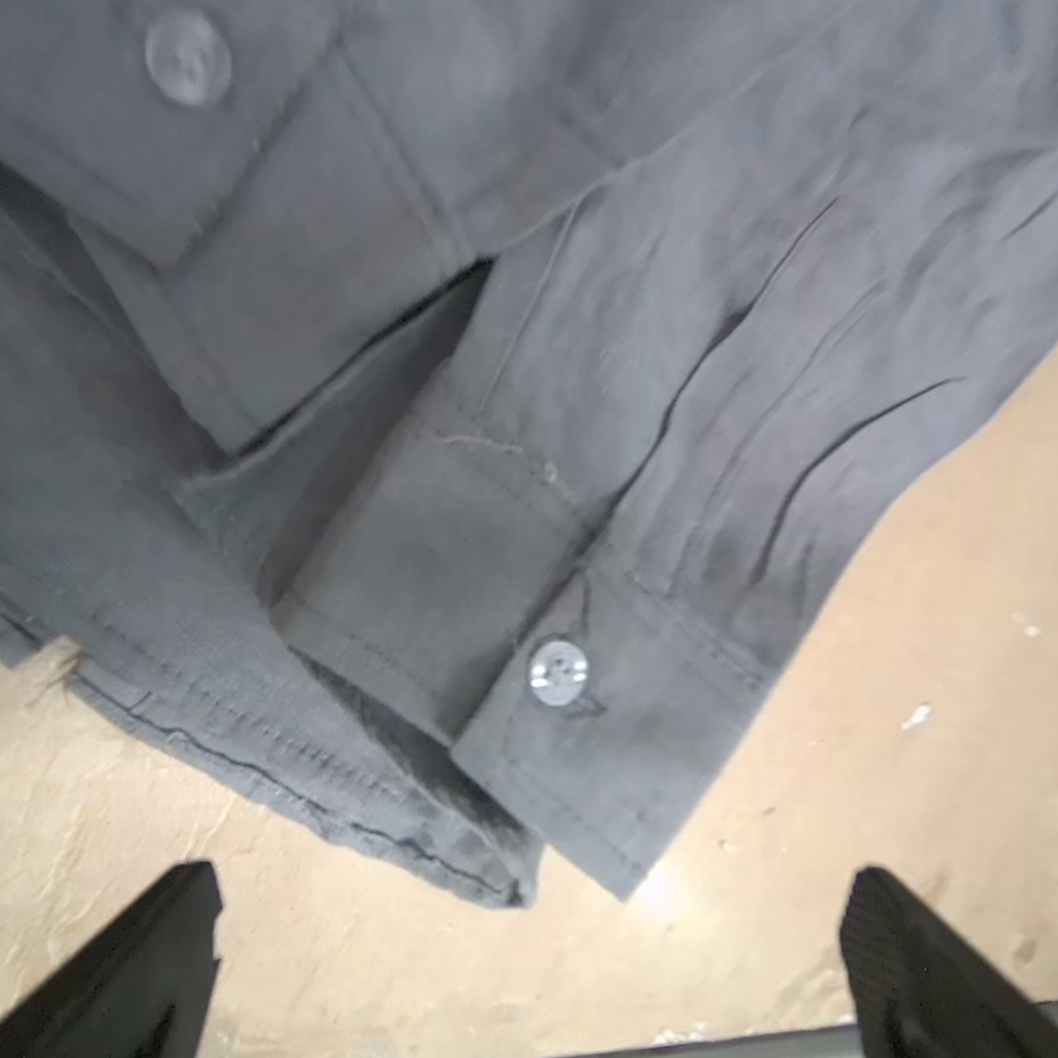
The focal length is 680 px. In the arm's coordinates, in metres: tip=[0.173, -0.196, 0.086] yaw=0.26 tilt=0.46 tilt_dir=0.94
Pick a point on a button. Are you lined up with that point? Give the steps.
Button: pixel (190, 61)
Spot straight below the gripper: (446, 764)
Offset right in the picture ≈ -0.035 m
Offset up in the picture ≈ 0.110 m
Picture right, in the arm's axes = (cos(yaw), sin(yaw)) = (cos(0.26), sin(0.26)) = (0.966, 0.257)
Picture up, in the arm's axes = (-sin(yaw), cos(yaw)) = (-0.257, 0.966)
Move = offset right · picture right + offset up · picture up = -0.035 · (0.966, 0.257) + 0.110 · (-0.257, 0.966) = (-0.062, 0.097) m
Target = tip + move = (0.173, -0.196) + (-0.062, 0.097) = (0.111, -0.099) m
Length of the move = √((-0.062)² + 0.097²) = 0.115 m
Lined up (within 0.02 m)? 0.115 ≥ 0.02, so no
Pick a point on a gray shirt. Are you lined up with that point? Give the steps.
Gray shirt: pixel (380, 320)
Spot straight below the gripper: (446, 764)
Offset right in the picture ≈ -0.009 m
Offset up in the picture ≈ 0.077 m
Picture right, in the arm's axes = (cos(yaw), sin(yaw)) = (cos(0.26), sin(0.26)) = (0.966, 0.257)
Picture up, in the arm's axes = (-sin(yaw), cos(yaw)) = (-0.257, 0.966)
Move = offset right · picture right + offset up · picture up = -0.009 · (0.966, 0.257) + 0.077 · (-0.257, 0.966) = (-0.028, 0.072) m
Target = tip + move = (0.173, -0.196) + (-0.028, 0.072) = (0.145, -0.124) m
Length of the move = √((-0.028)² + 0.072²) = 0.077 m
Lined up (within 0.02 m)? 0.077 ≥ 0.02, so no
